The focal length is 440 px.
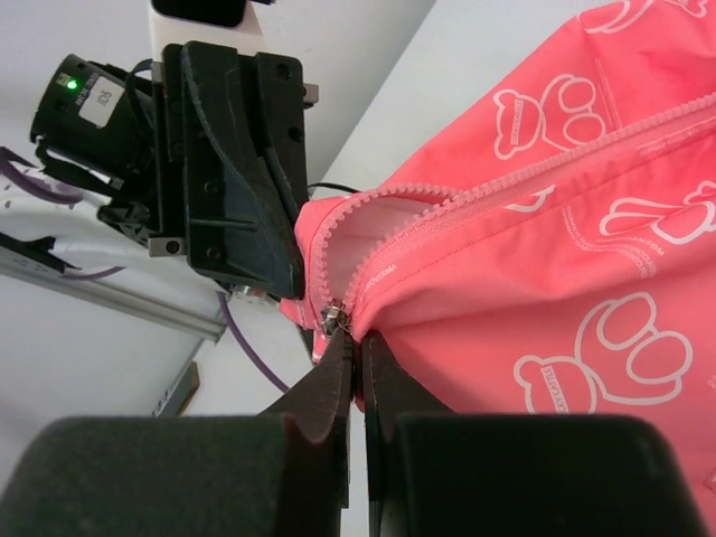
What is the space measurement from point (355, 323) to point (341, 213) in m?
0.04

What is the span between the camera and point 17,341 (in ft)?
2.53

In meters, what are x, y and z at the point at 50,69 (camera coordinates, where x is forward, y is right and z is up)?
(0.601, -0.431, 0.278)

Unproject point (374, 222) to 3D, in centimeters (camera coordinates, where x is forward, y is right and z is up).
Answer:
(16.3, 0.4, 1.8)

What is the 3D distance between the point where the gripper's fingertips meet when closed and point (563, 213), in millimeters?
86

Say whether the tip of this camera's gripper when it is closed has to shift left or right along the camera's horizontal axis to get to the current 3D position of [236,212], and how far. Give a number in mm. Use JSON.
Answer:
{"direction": "left", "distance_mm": 54}

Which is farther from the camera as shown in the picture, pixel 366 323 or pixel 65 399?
pixel 65 399

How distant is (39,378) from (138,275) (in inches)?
11.97

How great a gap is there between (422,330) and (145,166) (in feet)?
0.69

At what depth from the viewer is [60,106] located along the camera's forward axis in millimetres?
234

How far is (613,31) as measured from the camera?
0.725 feet

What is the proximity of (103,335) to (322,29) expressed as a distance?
66.7 centimetres

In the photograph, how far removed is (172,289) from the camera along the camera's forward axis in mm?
759

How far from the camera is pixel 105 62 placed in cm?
61.7

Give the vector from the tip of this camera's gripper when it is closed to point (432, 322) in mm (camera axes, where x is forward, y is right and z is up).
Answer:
(5, 26, 5)

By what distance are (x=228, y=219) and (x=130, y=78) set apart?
0.396 ft

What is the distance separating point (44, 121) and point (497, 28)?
1.568 ft

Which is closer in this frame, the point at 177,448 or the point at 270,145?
the point at 177,448

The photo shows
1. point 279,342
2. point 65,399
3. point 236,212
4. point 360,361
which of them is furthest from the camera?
point 65,399

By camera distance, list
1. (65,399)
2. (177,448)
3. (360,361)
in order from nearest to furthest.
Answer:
(177,448) < (360,361) < (65,399)

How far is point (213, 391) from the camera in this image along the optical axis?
725 millimetres

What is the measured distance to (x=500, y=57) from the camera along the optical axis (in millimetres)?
488

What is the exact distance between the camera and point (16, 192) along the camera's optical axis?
0.40 m

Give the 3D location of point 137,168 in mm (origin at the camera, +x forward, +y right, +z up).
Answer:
(264, -137, 62)

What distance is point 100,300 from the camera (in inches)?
28.60

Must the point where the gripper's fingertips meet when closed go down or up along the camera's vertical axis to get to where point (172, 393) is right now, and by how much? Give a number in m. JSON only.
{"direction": "down", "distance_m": 0.212}

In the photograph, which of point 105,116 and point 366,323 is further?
point 105,116
